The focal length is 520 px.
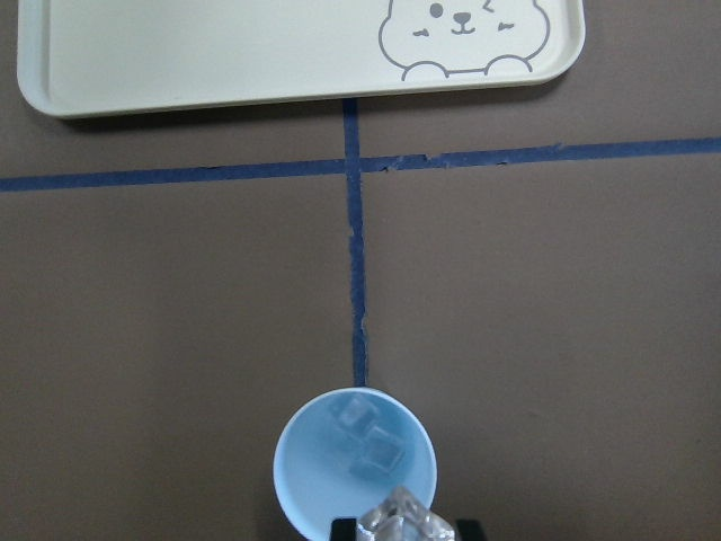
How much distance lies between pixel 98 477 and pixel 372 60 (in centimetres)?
32.8

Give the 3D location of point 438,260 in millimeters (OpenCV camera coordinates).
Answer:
(50, -5, 337)

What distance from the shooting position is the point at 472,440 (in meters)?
0.325

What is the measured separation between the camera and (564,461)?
0.320 metres

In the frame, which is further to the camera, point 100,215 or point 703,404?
point 100,215

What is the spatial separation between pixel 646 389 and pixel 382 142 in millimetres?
228

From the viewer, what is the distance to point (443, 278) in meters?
0.336

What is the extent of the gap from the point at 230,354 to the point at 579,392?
223mm

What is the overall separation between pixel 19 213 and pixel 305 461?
26.0cm

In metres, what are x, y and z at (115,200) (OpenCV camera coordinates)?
(-0.168, -0.047, 0.355)

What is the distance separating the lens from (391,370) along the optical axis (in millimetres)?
332

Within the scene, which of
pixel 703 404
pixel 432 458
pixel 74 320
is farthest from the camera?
pixel 74 320

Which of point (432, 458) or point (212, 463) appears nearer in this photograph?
point (432, 458)

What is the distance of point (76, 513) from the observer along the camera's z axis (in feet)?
1.104

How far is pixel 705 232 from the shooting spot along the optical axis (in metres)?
0.328

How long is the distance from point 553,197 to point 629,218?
0.160ft

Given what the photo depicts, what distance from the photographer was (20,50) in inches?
14.29

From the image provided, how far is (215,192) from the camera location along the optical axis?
0.350 meters

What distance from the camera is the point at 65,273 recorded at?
352 millimetres

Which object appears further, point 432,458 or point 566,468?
point 566,468

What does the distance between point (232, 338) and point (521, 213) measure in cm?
20.4

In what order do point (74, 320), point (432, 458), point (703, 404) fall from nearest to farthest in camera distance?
point (432, 458) → point (703, 404) → point (74, 320)

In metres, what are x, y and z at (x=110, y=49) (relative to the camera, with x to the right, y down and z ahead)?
(-0.175, -0.153, 0.363)
